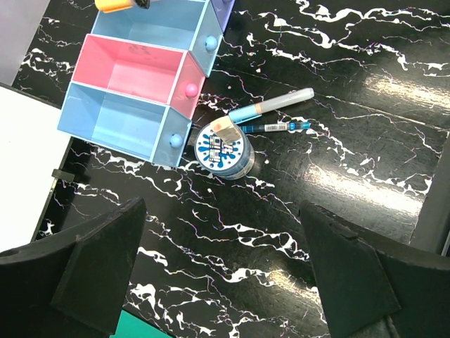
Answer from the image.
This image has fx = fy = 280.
(1) How far are the fingers' ends from the green notebook at column 129, row 323? Roughly is fine. Say it as you would aloud.
Solution: Thirty-four centimetres
